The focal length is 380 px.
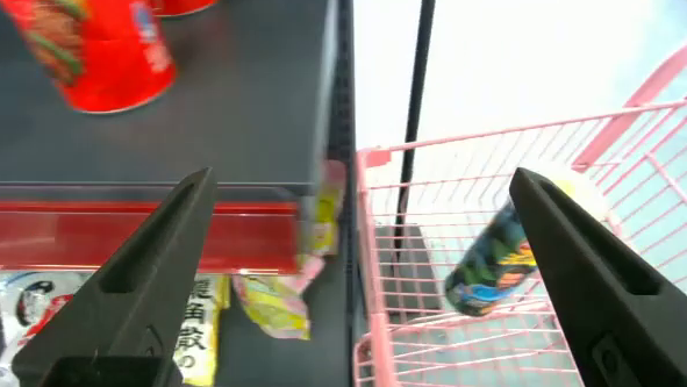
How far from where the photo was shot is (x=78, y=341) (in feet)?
0.207

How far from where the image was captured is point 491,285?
0.374 metres

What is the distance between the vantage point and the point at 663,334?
0.221 ft

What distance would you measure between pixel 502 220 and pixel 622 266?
24.9cm

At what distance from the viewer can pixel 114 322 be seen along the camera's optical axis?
67mm

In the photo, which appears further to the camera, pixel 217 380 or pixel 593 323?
pixel 217 380

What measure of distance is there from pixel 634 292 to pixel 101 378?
101 mm

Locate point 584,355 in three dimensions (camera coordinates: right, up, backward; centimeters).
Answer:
(5.3, -3.6, -8.6)

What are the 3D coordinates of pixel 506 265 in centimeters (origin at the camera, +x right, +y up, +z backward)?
(14.6, -6.5, -34.6)

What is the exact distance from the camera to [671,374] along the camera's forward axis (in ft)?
0.208

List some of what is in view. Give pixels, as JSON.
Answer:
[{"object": "dark can", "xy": [502, 258]}, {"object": "cart", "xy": [520, 322]}]

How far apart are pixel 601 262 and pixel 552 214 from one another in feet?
0.054

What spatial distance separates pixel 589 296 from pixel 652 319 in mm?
13

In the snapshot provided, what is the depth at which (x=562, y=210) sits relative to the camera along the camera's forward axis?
100mm

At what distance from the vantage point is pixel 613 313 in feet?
0.248

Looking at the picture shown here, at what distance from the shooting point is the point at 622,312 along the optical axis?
73 mm

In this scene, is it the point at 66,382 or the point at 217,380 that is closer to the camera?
the point at 66,382

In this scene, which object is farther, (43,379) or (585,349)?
(585,349)
